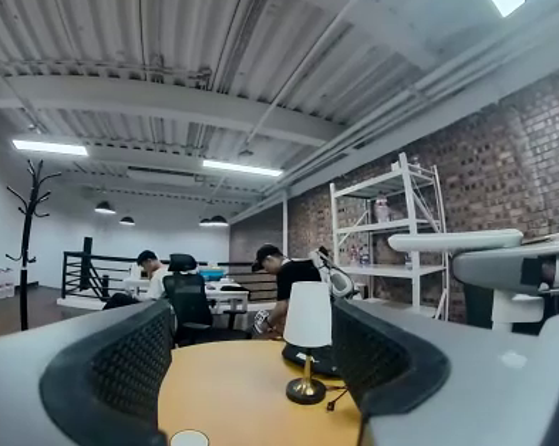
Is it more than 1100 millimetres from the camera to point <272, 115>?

yes

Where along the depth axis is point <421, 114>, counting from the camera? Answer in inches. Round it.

77 inches

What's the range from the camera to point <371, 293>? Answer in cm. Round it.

252 centimetres

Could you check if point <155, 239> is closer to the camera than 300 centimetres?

no

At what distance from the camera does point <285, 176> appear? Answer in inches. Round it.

148 inches

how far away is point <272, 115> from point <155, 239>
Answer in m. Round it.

3.83 metres

